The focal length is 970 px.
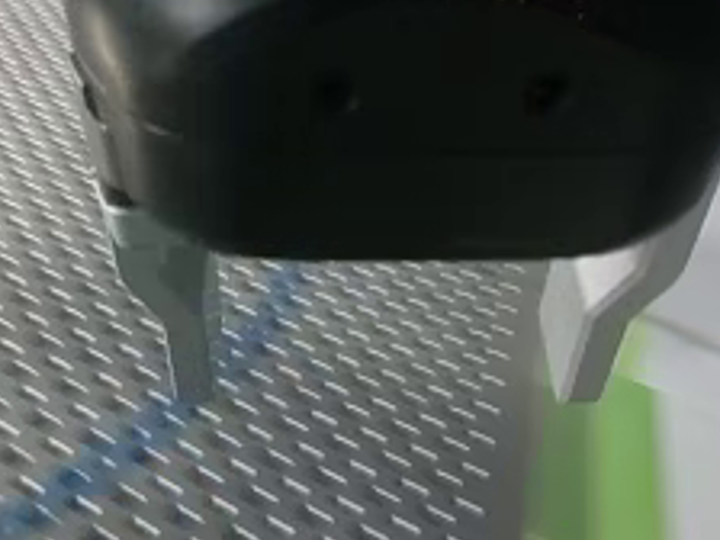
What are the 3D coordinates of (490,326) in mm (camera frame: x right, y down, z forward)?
(60, 26, 452)

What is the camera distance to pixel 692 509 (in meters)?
0.376

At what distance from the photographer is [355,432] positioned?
36.9 cm

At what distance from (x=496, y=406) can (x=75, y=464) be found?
0.566ft

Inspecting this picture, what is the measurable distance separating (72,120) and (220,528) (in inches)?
11.68

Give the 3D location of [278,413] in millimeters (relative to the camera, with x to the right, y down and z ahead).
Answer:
(-31, 54, 367)

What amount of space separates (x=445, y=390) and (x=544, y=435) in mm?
44

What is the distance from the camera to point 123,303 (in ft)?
1.333

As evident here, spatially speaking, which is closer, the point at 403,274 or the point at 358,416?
the point at 358,416

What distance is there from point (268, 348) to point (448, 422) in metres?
0.080

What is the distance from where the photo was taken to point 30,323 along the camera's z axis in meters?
0.381

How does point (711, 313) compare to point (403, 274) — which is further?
point (711, 313)

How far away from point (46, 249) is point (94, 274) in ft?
0.090

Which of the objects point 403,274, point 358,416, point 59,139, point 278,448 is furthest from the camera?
point 59,139

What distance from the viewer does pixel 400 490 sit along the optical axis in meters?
0.347

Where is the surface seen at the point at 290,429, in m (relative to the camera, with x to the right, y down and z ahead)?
(-0.026, 0.060, 0.366)

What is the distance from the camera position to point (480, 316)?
18.01 inches

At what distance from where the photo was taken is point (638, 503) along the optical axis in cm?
37.1

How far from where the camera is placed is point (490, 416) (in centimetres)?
39.6

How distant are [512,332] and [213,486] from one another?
0.582 ft

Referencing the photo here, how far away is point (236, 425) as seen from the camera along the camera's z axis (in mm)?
356

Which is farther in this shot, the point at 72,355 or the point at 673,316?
the point at 673,316

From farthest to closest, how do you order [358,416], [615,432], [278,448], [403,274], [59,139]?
1. [59,139]
2. [403,274]
3. [615,432]
4. [358,416]
5. [278,448]
